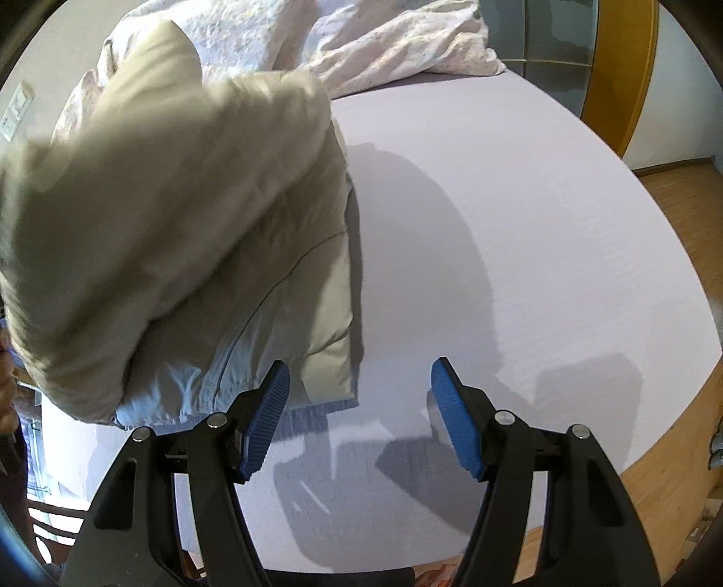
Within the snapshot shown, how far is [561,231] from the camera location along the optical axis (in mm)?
170

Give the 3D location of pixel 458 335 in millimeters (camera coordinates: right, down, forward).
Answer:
(55, 21, 155)

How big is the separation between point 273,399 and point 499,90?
1.326 feet

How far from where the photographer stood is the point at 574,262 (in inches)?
6.24

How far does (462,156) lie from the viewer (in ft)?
0.72

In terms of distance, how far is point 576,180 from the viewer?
0.18m

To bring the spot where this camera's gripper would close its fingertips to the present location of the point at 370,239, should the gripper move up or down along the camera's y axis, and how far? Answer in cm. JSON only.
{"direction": "up", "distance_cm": 8.0}

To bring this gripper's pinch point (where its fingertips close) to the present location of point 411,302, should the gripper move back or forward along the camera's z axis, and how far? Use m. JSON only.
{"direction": "forward", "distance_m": 0.040}

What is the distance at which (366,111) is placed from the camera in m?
0.28

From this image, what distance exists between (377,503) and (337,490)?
0.02 meters

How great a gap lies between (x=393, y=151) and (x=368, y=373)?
0.20 metres

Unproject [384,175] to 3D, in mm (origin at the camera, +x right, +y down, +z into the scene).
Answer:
(19, -108, 227)

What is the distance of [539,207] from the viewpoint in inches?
7.16

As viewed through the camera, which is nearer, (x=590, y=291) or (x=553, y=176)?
(x=590, y=291)

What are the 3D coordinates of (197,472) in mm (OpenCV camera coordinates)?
(-40, 42, 50)

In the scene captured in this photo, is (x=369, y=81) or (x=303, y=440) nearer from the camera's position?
(x=303, y=440)

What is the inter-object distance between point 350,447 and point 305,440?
0.085 feet

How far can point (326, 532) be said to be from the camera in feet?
0.37

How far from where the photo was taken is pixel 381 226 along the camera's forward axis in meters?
0.20

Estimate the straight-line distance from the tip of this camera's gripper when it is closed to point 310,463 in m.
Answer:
0.06

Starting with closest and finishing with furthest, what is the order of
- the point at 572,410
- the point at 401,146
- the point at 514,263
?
the point at 572,410
the point at 514,263
the point at 401,146

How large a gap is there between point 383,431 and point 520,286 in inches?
4.88

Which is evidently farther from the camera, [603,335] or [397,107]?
[397,107]

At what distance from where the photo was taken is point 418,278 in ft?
0.58

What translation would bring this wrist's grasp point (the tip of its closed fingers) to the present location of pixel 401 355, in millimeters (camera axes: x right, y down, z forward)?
(21, -6, 25)

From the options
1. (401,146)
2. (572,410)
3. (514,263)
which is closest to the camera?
(572,410)

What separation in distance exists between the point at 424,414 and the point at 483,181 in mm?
186
